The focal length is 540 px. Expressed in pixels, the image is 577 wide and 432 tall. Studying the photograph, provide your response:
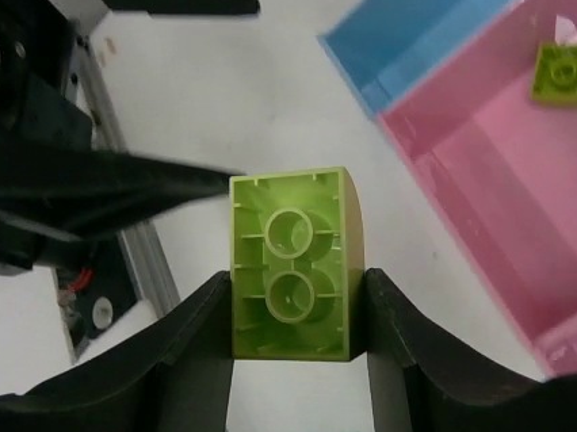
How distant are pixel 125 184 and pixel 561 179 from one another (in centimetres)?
24.1

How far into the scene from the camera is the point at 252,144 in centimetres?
45.9

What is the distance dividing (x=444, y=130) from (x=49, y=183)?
0.799 ft

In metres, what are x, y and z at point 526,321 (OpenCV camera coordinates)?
(0.117, 0.052, 0.256)

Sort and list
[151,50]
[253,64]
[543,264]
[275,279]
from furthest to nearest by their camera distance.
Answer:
1. [151,50]
2. [253,64]
3. [543,264]
4. [275,279]

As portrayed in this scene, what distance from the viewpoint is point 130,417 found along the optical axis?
6.4cm

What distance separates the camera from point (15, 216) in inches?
8.01

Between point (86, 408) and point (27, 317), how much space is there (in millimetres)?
626

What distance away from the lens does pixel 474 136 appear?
1.114ft

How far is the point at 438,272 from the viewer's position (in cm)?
34.2

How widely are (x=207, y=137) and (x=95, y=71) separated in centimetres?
21.2

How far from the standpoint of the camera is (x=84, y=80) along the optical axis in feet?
2.028

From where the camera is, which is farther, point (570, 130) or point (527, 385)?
point (570, 130)

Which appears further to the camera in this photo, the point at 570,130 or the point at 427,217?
the point at 427,217

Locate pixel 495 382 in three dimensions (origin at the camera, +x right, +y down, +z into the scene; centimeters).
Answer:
(2.8, 2.2, 7.0)

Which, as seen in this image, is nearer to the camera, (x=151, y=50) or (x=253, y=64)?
(x=253, y=64)

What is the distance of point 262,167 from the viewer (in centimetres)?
44.8

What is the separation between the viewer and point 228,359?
0.413ft

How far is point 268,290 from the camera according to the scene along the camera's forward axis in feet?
0.443

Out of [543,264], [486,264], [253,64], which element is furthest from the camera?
[253,64]

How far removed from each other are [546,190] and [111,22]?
518 millimetres

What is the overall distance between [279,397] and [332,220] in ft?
0.973

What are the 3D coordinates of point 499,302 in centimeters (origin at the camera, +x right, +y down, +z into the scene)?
(9.9, 4.1, 24.5)
